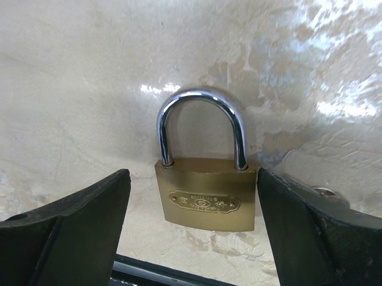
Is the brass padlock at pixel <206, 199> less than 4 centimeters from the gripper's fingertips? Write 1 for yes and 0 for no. 1
